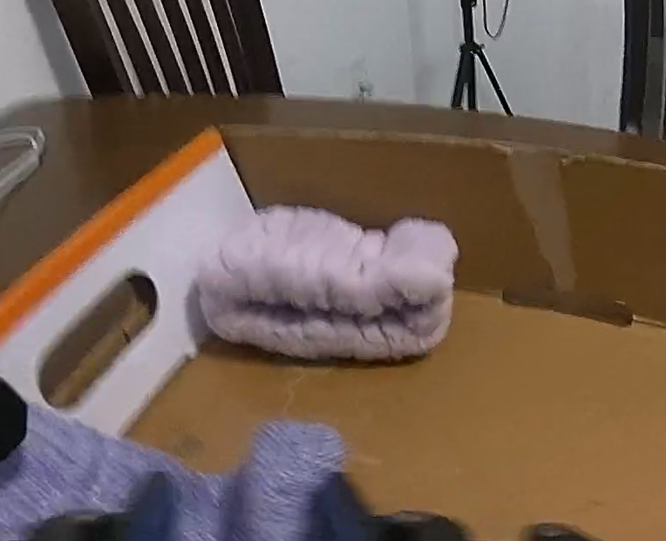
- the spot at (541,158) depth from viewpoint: 0.241 m
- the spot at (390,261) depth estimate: 0.242 m
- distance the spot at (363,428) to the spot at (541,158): 0.123 m
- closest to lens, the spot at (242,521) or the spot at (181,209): the spot at (242,521)
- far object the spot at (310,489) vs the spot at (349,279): the spot at (349,279)
